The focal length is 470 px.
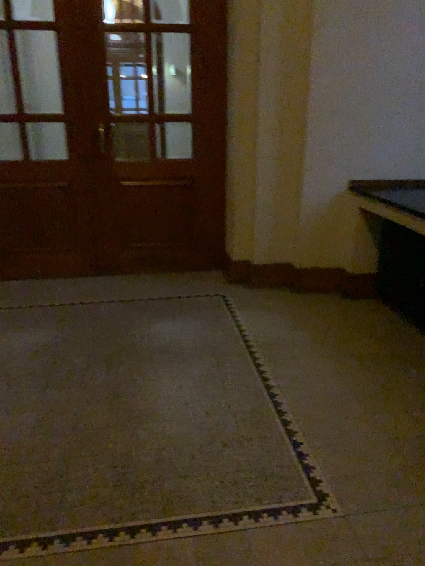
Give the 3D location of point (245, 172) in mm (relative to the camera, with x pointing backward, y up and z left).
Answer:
(-3980, 878, -287)

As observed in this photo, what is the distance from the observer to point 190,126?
166 inches

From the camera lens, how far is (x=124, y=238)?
14.6 ft

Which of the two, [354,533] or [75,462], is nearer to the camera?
[354,533]

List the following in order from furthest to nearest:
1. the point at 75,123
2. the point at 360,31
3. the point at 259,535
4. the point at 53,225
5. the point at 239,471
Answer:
the point at 53,225 → the point at 75,123 → the point at 360,31 → the point at 239,471 → the point at 259,535

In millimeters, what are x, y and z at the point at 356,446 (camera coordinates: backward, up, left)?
(-2227, -800, -681)

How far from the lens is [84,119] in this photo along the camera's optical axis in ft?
13.2

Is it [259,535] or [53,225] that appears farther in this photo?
[53,225]

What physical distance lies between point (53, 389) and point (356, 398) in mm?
1698

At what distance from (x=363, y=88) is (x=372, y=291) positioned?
161 cm

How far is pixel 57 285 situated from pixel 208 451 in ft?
8.58

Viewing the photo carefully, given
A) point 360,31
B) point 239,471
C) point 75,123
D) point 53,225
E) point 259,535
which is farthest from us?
point 53,225

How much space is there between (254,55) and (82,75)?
1432 mm

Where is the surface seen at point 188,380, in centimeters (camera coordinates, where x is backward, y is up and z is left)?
(-278, -61, 14)

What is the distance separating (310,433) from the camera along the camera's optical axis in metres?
2.32

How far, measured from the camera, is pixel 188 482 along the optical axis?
2.02m

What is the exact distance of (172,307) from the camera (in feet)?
12.4

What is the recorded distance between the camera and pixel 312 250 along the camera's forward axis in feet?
13.2

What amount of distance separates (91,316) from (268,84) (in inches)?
89.1

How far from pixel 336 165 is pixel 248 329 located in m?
1.51

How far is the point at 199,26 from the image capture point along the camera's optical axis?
3936mm

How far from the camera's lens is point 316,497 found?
76.2 inches

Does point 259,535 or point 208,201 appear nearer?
point 259,535
